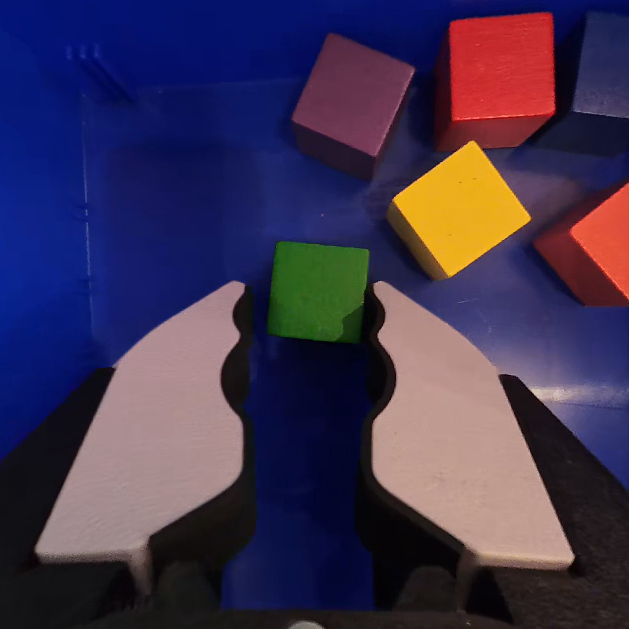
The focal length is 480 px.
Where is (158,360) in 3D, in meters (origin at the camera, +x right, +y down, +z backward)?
(-0.032, 0.009, -0.096)

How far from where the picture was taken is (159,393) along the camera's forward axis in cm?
8.8

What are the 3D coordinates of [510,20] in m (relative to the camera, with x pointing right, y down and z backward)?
(0.049, -0.073, -0.120)

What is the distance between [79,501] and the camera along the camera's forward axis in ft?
0.223

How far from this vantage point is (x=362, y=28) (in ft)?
0.416

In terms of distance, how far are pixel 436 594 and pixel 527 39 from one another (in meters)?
0.125

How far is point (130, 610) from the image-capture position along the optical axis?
0.064 meters

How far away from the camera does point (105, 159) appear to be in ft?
0.505

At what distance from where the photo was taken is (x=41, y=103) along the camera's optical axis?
0.135 m

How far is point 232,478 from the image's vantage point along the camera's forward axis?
0.235ft

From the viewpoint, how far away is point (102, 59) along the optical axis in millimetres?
132

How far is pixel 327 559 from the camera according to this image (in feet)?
0.495

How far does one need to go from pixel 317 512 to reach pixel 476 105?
126 millimetres

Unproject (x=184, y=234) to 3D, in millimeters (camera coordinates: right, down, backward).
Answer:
(-42, -25, -152)
